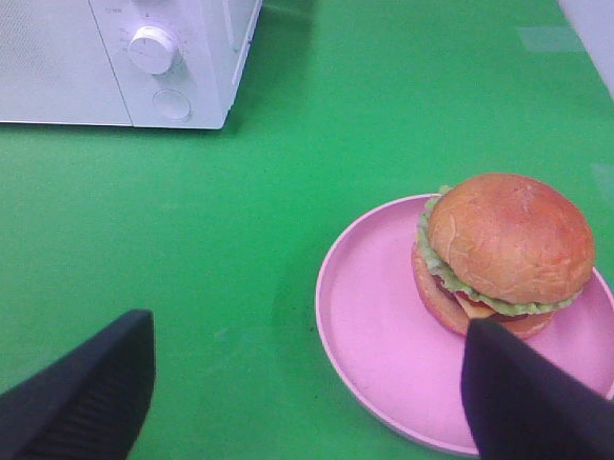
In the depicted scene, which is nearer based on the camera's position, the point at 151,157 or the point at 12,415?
the point at 12,415

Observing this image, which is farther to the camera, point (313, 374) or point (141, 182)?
point (141, 182)

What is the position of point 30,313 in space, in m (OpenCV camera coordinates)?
(-0.214, 0.064, 0.417)

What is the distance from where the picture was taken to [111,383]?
90mm

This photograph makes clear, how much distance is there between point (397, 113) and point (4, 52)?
0.373 meters

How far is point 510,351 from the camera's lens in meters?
0.107

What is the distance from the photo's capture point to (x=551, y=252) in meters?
0.319

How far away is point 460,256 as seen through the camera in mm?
337

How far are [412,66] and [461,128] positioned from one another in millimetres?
115

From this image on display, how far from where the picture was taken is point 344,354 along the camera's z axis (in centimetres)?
37.9

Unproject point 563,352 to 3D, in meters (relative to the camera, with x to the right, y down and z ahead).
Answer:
(0.183, 0.087, 0.379)

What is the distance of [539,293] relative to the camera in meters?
0.322

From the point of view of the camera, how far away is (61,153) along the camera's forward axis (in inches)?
20.85

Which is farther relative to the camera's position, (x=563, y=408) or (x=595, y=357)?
(x=595, y=357)

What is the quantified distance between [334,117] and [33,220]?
0.994ft

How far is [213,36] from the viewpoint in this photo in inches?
18.11

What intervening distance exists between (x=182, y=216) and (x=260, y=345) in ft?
0.487

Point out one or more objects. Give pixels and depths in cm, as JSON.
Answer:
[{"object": "round pink plate", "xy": [377, 328], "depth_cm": 39.4}, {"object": "burger", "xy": [509, 244], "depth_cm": 32.1}]
